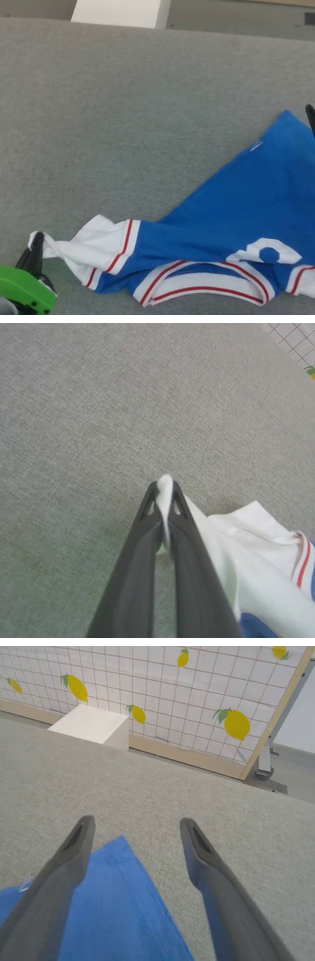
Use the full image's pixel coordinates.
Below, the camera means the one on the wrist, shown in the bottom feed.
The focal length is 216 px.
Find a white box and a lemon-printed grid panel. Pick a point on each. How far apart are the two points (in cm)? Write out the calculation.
White box: pixel (92, 725), depth ≈ 77.7 cm
Lemon-printed grid panel: pixel (154, 698), depth ≈ 72.9 cm
Offset across the image ≈ 23.2 cm
Depth offset = 77.7 - 72.9 = 4.8 cm
Total distance = sqrt(offset across the image^2 + depth offset^2) = sqrt(23.2^2 + 4.8^2) = 23.7 cm
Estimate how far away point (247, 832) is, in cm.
23.0
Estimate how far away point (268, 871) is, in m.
0.200
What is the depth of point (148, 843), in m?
0.215
